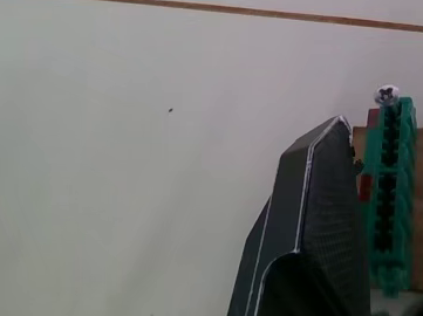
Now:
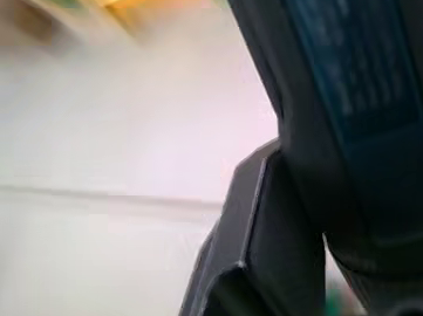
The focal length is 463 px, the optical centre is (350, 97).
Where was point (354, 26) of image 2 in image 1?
moved
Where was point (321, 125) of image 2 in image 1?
moved
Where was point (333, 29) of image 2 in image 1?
moved
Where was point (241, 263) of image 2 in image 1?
on the gripper
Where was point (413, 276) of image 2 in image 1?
moved
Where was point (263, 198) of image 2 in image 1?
on the gripper
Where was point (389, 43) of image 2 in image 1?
moved
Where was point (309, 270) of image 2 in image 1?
on the gripper
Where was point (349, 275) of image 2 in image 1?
on the gripper
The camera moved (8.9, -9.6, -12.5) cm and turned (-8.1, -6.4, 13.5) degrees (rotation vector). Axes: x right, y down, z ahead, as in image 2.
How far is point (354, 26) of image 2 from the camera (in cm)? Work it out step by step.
Same point in image 1: it moved, so can't triangulate
Depth by eye ≈ 6.2 cm
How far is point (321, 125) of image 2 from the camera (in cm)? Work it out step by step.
Same point in image 1: it moved, so can't triangulate
Depth by eye ≈ 6.9 cm
